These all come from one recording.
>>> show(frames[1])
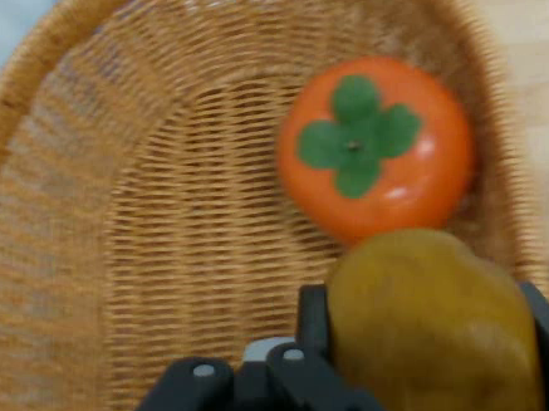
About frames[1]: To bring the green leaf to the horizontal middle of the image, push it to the left.
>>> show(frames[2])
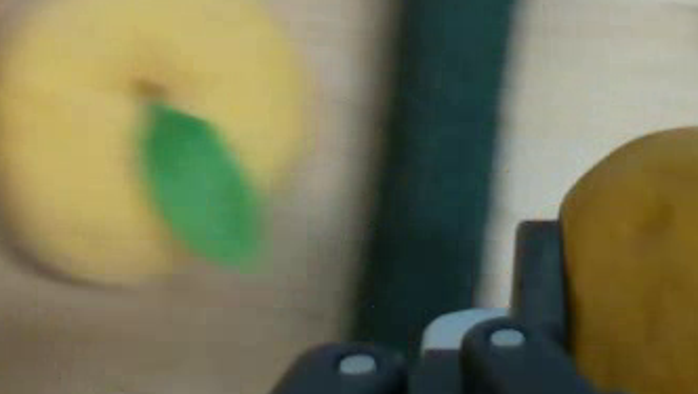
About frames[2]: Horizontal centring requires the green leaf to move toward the right.
